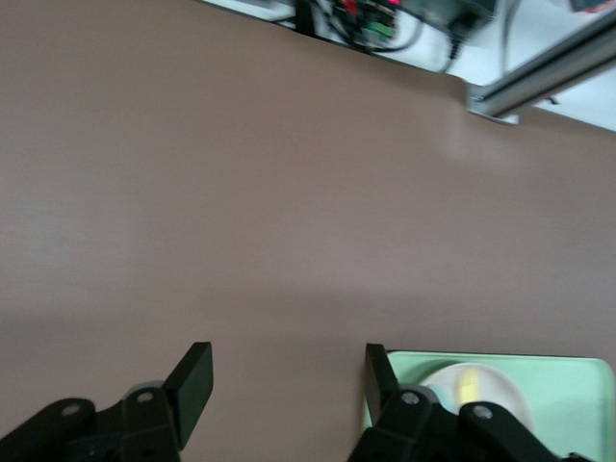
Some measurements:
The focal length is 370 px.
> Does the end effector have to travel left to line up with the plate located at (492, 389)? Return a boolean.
false
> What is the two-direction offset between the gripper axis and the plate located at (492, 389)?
right 0.222 metres, down 0.141 metres
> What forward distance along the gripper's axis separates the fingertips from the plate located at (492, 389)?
0.258 metres
